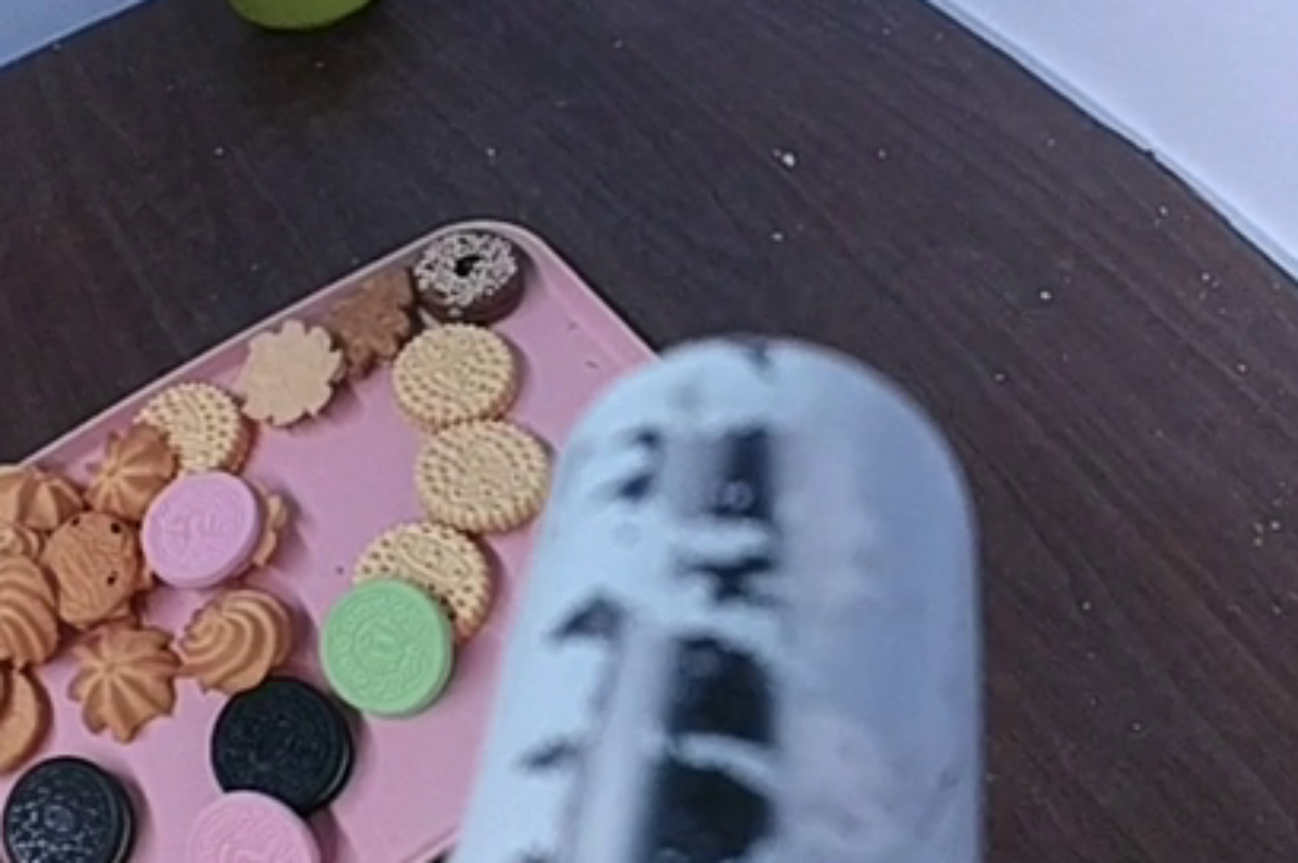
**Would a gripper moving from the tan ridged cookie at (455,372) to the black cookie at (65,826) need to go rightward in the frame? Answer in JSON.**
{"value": "no"}

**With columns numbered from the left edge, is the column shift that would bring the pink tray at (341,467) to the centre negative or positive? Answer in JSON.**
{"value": "positive"}

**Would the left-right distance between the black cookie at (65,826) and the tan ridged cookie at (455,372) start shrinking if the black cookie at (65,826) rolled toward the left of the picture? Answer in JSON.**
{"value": "no"}

